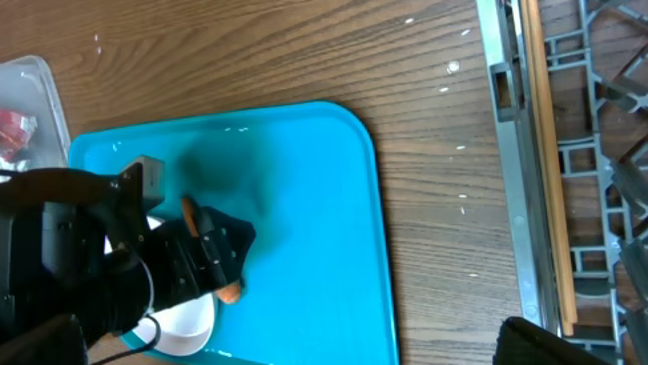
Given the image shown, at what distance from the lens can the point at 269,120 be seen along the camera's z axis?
40.2 cm

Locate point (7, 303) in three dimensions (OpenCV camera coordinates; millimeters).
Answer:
(-177, 68, 226)

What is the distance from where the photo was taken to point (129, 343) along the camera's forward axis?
0.572 meters

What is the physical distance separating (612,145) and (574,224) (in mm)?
58

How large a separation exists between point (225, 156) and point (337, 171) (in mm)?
123

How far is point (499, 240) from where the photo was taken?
13.65 inches

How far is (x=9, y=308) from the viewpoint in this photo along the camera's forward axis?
0.744ft

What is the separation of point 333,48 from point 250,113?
97mm

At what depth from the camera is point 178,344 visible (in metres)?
0.526

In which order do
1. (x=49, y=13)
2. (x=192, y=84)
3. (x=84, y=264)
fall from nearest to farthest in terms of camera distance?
(x=84, y=264) → (x=192, y=84) → (x=49, y=13)

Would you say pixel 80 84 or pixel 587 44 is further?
pixel 80 84

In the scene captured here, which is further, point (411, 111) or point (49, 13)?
point (49, 13)

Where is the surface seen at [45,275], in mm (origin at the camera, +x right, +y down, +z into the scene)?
(-165, 55, 242)

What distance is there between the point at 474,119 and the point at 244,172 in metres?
0.219

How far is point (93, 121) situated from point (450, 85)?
41.9 cm

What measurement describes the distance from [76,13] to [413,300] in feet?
1.586

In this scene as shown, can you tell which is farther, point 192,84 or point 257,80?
point 192,84

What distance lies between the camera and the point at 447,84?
1.091 feet

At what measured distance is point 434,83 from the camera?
1.103 ft

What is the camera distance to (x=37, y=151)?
1.741ft

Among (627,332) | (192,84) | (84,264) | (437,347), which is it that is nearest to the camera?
(84,264)

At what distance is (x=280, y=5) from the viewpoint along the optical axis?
0.372 meters

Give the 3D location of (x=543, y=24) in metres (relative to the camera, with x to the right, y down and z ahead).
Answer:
(0.142, -0.102, 0.290)
